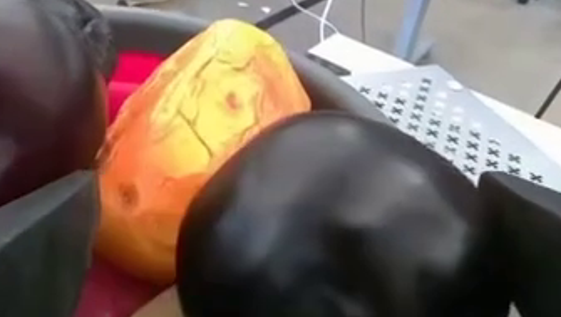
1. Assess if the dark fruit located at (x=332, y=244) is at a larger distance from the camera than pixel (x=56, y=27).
no
